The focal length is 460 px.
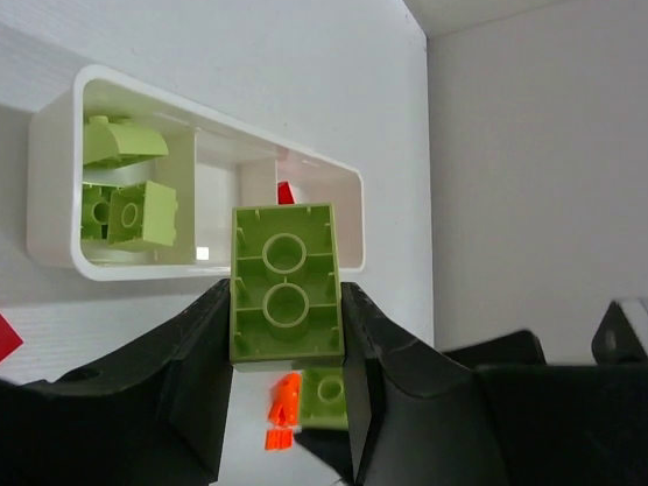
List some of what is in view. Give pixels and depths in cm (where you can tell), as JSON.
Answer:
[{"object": "white tray", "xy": [51, 204], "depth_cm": 20.5}, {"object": "red lego", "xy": [284, 192]}, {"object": "yellow-green lego", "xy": [284, 270], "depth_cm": 13.3}]

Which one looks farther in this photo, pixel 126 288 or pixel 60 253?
pixel 126 288

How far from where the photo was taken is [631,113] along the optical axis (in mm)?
735

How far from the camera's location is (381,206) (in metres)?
0.641

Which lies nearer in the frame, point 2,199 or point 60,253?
point 60,253

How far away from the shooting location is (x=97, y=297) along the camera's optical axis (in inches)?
10.39

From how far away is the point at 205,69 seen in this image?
13.83 inches

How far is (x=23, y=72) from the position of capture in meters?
0.234

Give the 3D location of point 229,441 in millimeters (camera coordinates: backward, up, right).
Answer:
(-355, -155, -75)

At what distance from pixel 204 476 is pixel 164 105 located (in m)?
0.202

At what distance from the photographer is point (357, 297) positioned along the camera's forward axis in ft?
0.420

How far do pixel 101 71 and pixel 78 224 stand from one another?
2.85 inches

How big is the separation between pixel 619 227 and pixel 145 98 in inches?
29.62

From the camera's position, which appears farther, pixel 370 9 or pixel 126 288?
pixel 370 9

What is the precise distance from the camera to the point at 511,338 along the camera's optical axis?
24.4cm

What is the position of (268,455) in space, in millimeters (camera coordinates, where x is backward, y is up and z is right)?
(-396, -185, -48)

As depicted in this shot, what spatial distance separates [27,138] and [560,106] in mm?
814

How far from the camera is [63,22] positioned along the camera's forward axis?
9.97 inches
